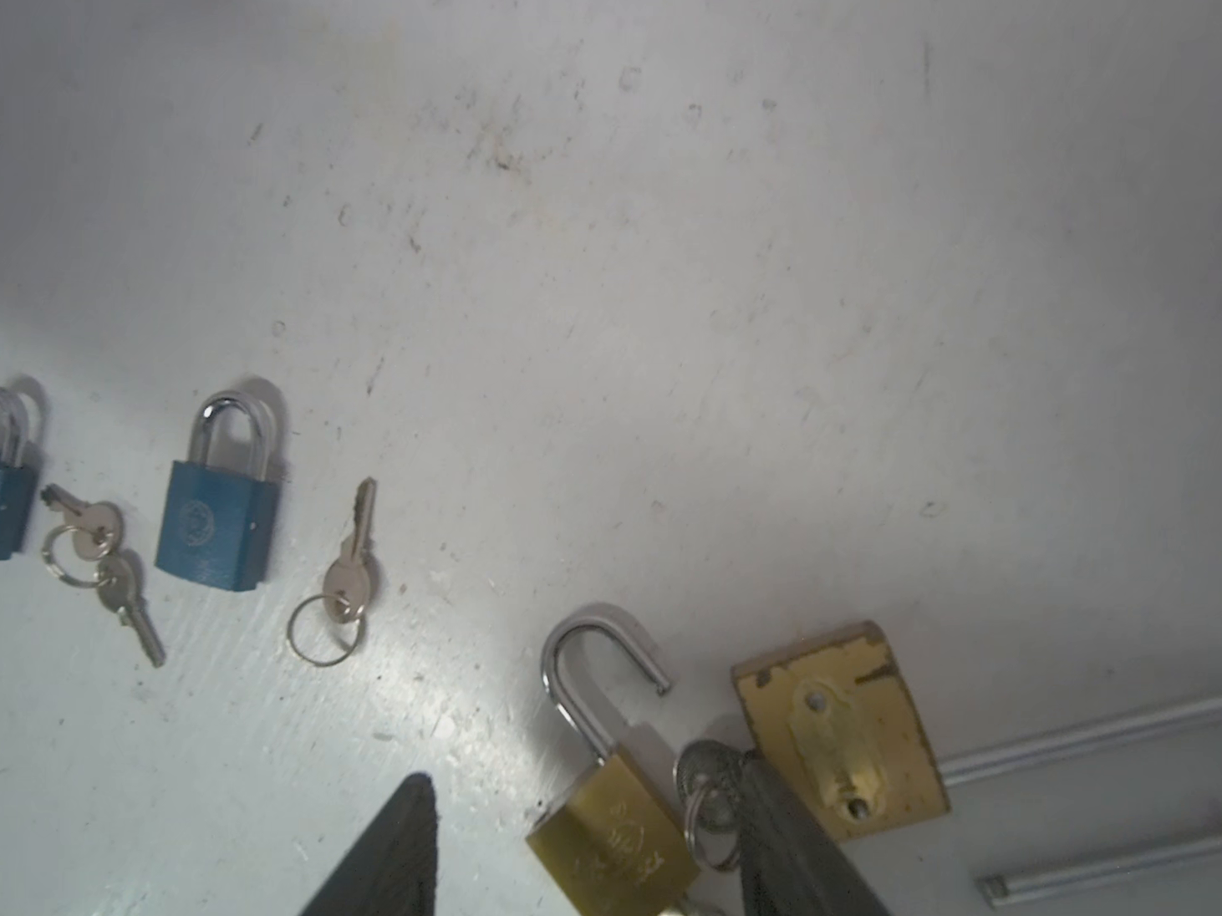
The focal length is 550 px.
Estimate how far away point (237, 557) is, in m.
0.13
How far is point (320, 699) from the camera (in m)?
0.13
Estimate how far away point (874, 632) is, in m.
0.10
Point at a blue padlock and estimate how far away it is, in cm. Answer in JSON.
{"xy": [220, 511], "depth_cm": 12.6}
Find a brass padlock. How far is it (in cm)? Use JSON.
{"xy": [609, 837], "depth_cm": 10.2}
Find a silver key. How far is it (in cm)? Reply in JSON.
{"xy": [348, 583], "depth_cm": 12.5}
